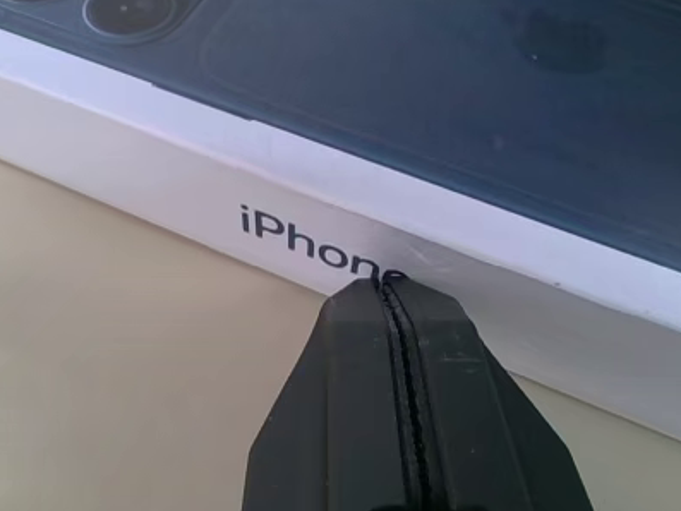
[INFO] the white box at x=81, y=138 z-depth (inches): 4.2
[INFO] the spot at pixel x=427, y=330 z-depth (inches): 3.1
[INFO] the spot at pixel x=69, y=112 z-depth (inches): 4.0
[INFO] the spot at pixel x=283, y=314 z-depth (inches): 4.9
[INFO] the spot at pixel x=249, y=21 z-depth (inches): 4.3
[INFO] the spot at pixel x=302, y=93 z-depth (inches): 3.9
